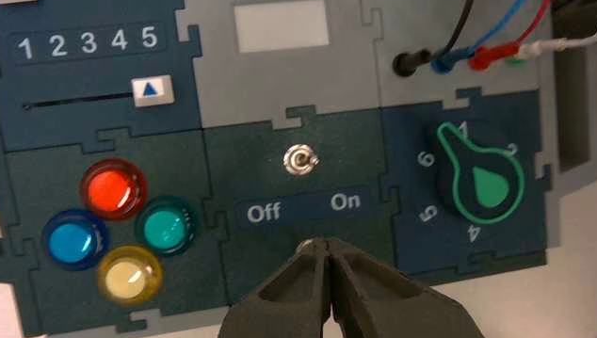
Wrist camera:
Prompt: Roughly how far is the point at (459, 136) from the point at (449, 81) in the actual scene?
Response: 39 millimeters

Prompt: Report the depth value at the point at (66, 201).
Response: 212 millimeters

Prompt: Along the viewing direction, how far away is the point at (60, 252)?
Response: 205 millimeters

Prompt: distance the point at (71, 208) and the point at (15, 281)
Response: 49 millimeters

Prompt: More than 90 millimeters between the camera and the point at (15, 281)? True or false?
Response: true

Prompt: distance from camera to the point at (71, 208)?
Response: 212 millimeters

Prompt: I want to know how far the point at (449, 81) is from the camera.
Response: 238 millimeters

